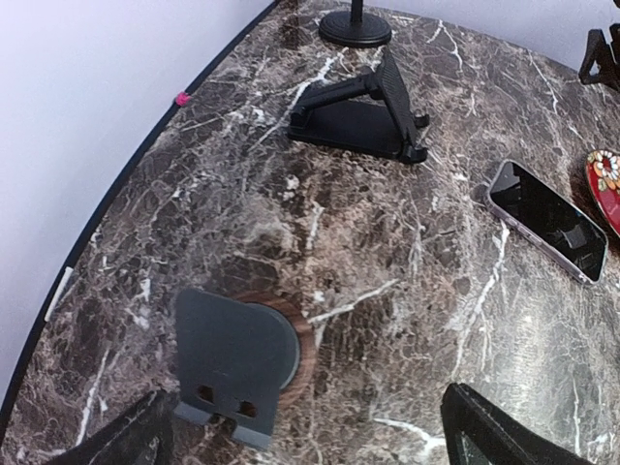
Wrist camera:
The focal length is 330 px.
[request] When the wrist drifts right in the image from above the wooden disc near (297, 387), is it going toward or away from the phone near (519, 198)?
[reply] toward
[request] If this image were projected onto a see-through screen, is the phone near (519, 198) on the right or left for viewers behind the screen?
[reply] left
